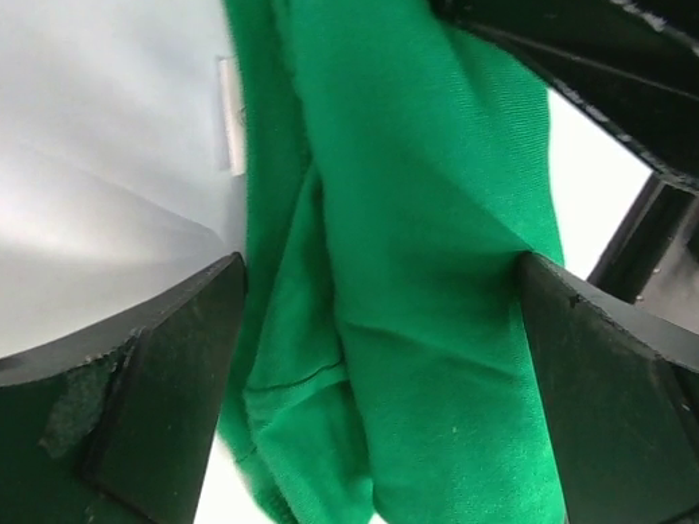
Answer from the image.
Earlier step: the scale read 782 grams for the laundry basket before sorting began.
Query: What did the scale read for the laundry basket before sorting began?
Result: 782 grams
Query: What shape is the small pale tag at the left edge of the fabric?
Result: It is a narrow rectangle.
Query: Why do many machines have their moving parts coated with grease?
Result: Grease reduces friction and wear between parts that rub together.
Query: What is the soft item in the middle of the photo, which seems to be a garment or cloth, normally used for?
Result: Wearing or wiping
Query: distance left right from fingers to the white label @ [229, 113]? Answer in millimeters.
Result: left 40 millimeters
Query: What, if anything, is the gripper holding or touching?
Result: The gripper's dark fingers appear to be touching a piece of green fabric.
